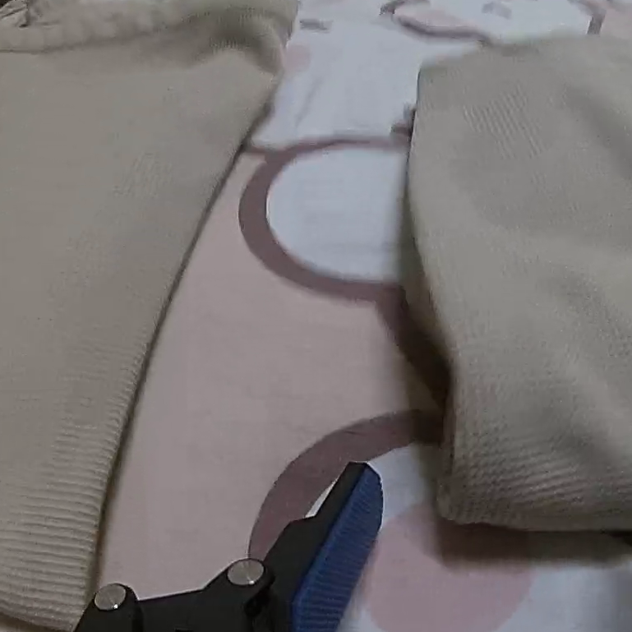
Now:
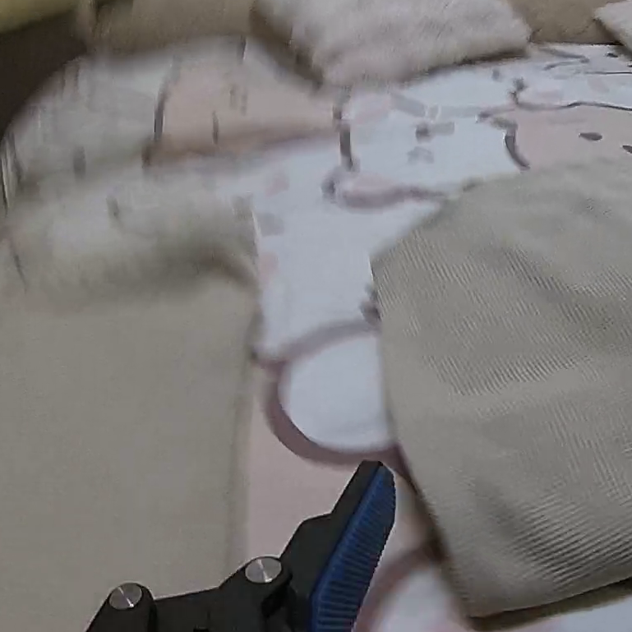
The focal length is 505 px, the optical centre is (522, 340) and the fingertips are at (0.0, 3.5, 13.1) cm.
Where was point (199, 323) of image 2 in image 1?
[199, 93]
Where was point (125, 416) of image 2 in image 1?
[74, 176]
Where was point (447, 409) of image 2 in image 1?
[481, 247]
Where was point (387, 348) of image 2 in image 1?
[416, 162]
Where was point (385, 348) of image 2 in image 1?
[411, 164]
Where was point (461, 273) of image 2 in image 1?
[523, 112]
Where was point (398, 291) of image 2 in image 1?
[445, 104]
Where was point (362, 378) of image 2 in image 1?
[371, 196]
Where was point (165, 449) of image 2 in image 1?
[105, 219]
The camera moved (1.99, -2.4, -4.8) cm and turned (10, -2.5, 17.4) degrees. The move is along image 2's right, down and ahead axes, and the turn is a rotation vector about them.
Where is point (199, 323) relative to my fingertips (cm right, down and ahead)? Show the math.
Match in image 1: (199, 93)
Lens distortion: too large to triangulate
Depth ≈ 24.4 cm
Right of the camera ≈ -18.4 cm
Down from the camera ≈ -1.0 cm
From the fingertips = (right, down, depth) − fingertips = (-18.4, -1.0, 24.4) − (0.0, 3.5, 13.1) = (-18.4, -4.5, 11.3) cm
Between the fingers? no
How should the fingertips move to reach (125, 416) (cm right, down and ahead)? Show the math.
Match in image 1: (74, 176)
Lens distortion: too large to triangulate
Depth ≈ 18.9 cm
Right of the camera ≈ -19.5 cm
Down from the camera ≈ 3.7 cm
From the fingertips = (right, down, depth) − fingertips = (-19.5, 3.7, 18.9) − (0.0, 3.5, 13.1) = (-19.5, 0.2, 5.8) cm
Between the fingers? no
